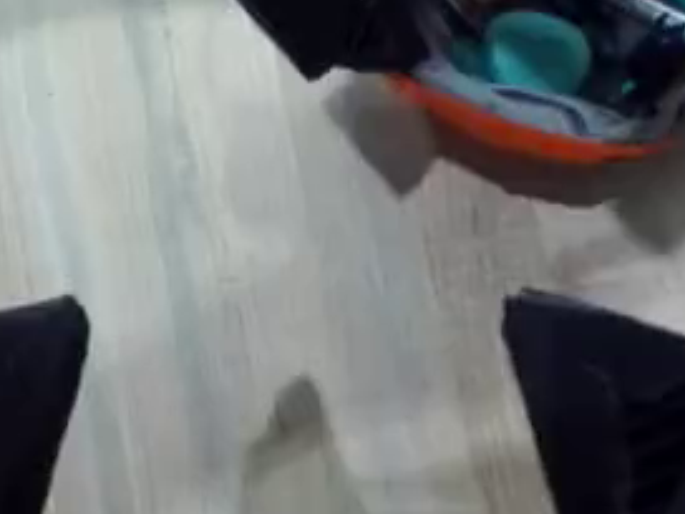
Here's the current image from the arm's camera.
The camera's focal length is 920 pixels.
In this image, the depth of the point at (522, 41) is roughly 346 millimetres.
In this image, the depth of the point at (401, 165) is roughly 388 millimetres.
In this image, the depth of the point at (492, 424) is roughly 369 millimetres.
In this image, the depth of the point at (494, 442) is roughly 368 millimetres.
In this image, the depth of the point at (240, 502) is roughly 385 millimetres.
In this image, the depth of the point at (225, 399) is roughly 391 millimetres.
